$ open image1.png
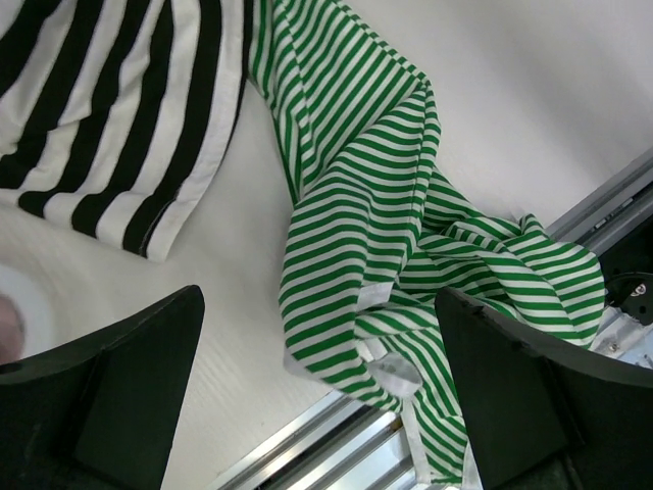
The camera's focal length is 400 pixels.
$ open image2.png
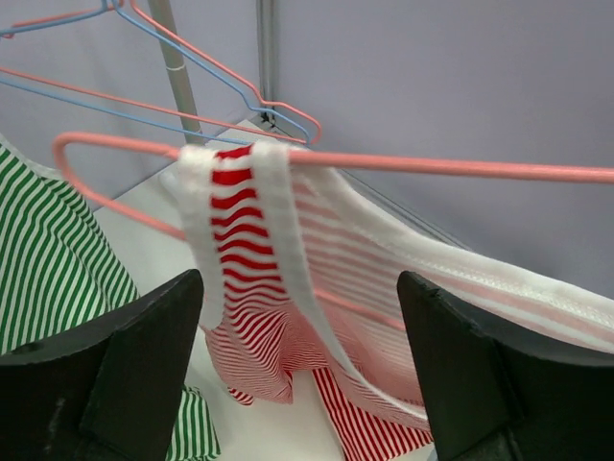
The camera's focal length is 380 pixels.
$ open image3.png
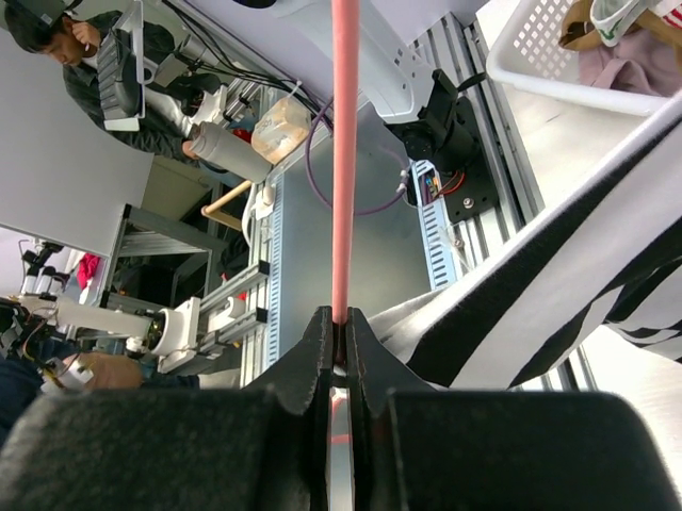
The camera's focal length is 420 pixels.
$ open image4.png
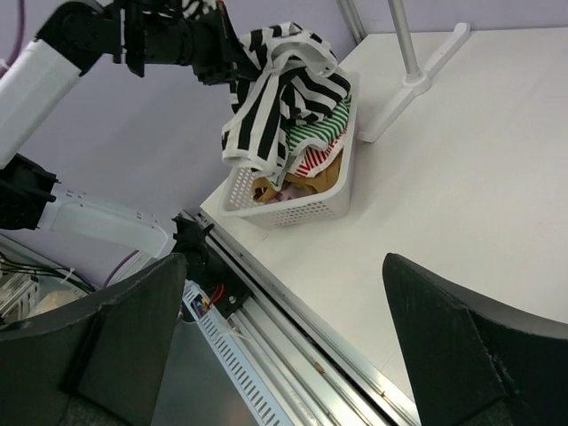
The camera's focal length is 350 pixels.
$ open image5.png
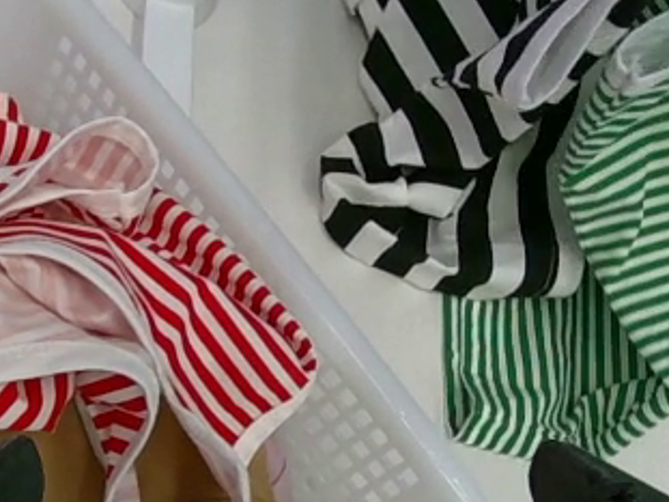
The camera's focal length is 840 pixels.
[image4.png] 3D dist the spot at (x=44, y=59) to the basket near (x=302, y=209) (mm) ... 399
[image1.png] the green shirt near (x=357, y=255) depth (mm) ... 232
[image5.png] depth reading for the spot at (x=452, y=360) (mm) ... 476
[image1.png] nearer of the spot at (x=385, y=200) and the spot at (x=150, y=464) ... spot at (x=150, y=464)
